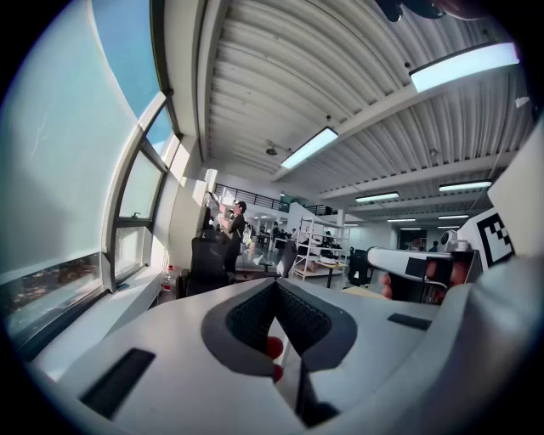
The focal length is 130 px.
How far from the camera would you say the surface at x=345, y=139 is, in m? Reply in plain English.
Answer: The distance between the lens and the surface at x=345, y=139 is 1.737 m.
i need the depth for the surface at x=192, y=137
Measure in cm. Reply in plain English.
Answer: The surface at x=192, y=137 appears at a camera distance of 174.8 cm.
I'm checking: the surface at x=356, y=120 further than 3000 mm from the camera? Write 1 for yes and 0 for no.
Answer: 0
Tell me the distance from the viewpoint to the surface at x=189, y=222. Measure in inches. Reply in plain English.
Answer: The surface at x=189, y=222 lies at roughly 67.5 in from the camera.
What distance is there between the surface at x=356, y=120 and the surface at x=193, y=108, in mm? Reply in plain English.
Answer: Measured point to point, the surface at x=356, y=120 and the surface at x=193, y=108 are 2054 mm apart.
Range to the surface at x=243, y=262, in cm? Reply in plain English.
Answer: The surface at x=243, y=262 sits 355.9 cm from the camera.
